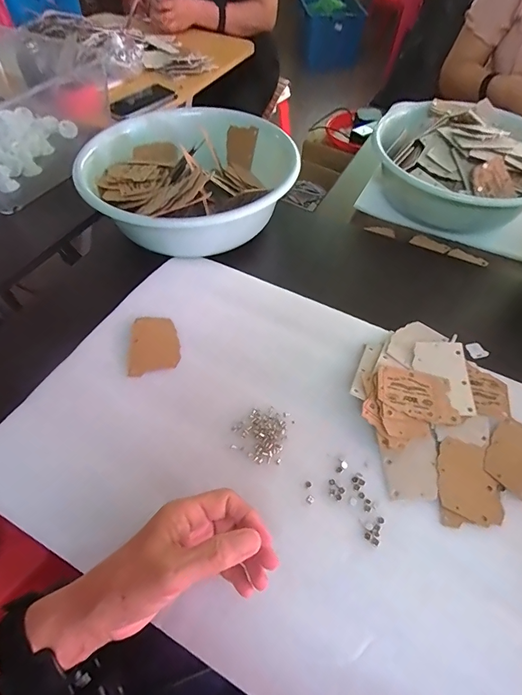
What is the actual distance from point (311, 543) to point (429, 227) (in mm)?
534

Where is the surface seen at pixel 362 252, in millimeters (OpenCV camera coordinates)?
(177, -167, 698)

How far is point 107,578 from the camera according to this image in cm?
26.4

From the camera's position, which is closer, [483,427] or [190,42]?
[483,427]

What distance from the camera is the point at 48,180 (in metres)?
0.700

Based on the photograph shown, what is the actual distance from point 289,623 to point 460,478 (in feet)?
0.659

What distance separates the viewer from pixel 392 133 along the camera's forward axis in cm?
70.7

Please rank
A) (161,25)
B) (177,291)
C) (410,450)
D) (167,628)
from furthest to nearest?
(161,25) > (177,291) > (410,450) > (167,628)

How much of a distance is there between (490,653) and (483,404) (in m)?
0.215

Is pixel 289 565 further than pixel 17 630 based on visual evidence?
Yes

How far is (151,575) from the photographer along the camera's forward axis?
260 millimetres

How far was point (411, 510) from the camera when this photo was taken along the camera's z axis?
36.1cm

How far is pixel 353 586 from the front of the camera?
327mm

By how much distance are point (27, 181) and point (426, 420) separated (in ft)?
2.470

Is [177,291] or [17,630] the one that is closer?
[17,630]

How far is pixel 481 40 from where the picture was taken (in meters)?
1.019

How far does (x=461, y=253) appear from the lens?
65.3 centimetres

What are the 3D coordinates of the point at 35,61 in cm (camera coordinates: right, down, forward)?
(-51.1, -64.7, 90.2)

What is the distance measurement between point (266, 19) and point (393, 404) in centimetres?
147.6

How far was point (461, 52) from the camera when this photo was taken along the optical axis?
1062mm

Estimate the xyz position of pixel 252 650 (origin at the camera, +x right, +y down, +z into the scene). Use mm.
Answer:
(-7, 233, 306)

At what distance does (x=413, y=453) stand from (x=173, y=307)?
31.9 centimetres

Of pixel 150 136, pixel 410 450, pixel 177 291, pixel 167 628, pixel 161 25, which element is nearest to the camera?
pixel 167 628
